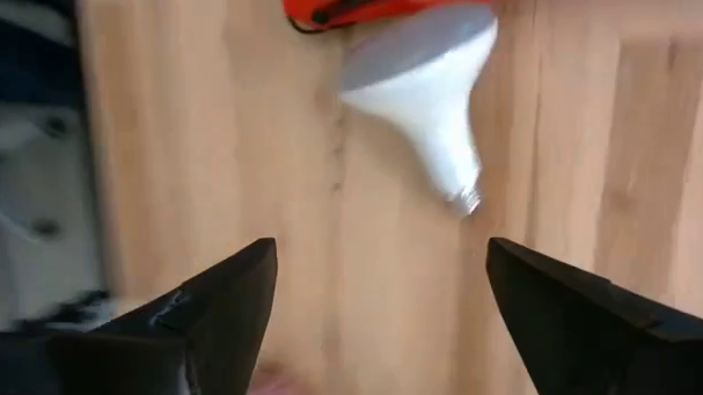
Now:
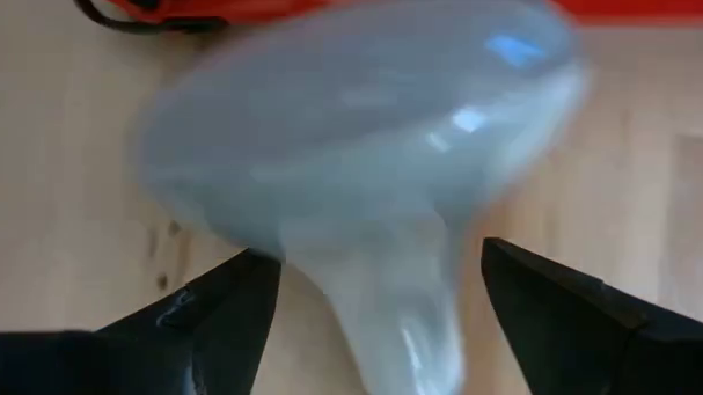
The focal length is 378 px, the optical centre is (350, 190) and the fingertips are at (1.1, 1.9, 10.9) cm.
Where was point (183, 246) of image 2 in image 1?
[343, 133]
